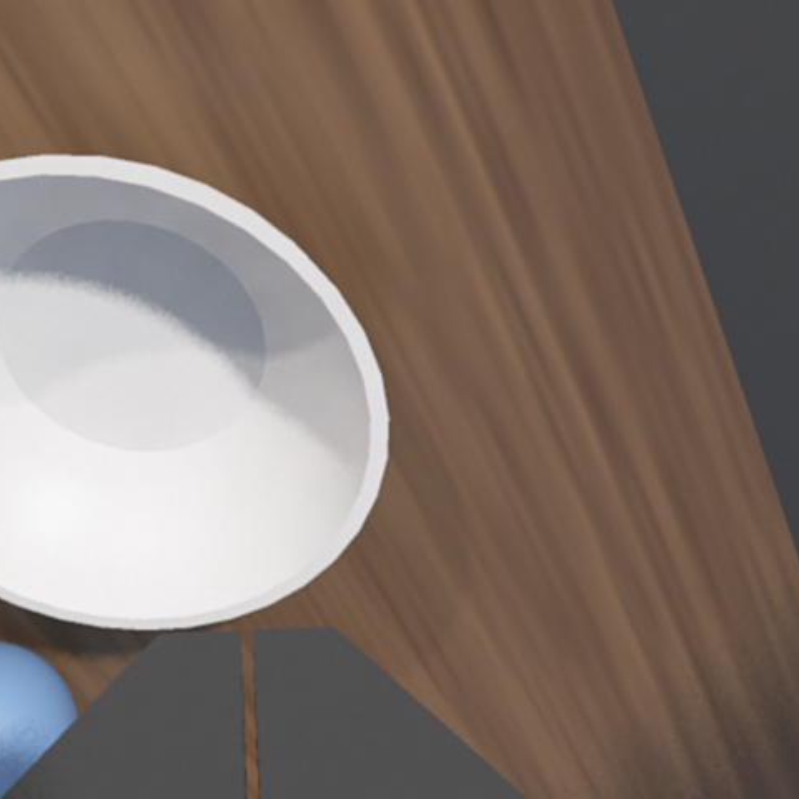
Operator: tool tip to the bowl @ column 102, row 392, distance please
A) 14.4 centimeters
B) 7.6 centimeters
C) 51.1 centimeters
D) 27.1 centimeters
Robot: A
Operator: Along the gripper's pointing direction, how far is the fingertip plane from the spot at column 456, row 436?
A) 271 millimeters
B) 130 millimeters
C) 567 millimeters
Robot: B
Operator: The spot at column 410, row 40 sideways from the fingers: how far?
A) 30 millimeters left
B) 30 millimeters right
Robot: B
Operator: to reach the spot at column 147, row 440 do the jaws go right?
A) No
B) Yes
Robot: A
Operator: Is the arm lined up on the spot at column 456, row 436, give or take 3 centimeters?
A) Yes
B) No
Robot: B
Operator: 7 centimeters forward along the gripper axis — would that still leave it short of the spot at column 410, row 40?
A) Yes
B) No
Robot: A
